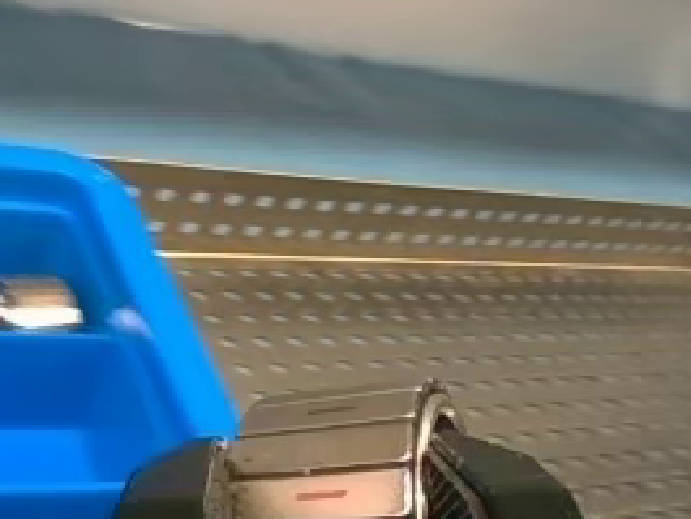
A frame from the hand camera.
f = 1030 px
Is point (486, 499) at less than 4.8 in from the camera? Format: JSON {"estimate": true}
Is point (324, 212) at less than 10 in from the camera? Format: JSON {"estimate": false}
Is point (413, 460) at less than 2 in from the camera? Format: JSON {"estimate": false}
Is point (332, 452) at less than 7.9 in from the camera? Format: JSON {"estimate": true}
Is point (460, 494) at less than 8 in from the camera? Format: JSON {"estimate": true}
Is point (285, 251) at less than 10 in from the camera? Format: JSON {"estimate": false}
